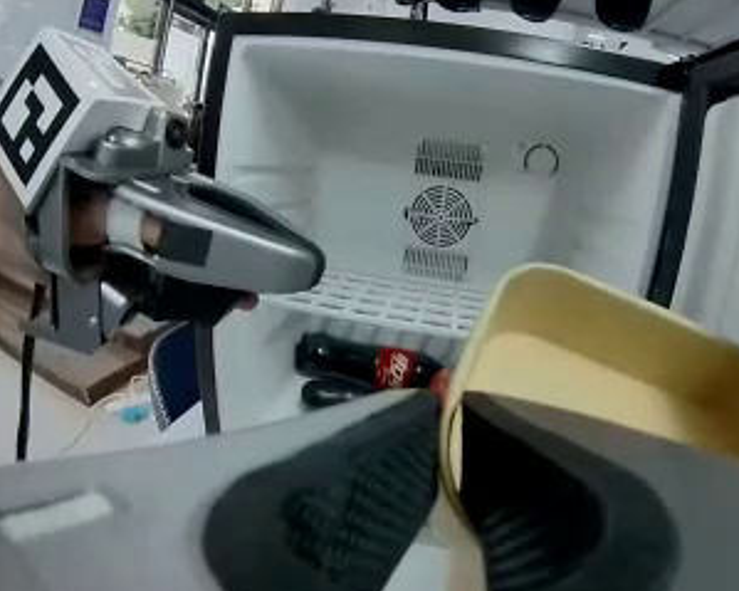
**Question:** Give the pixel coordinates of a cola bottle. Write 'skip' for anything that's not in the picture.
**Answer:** <376, 362>

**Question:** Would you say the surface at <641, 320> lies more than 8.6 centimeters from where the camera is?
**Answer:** yes

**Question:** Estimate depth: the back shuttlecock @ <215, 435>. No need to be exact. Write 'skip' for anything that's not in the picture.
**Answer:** skip

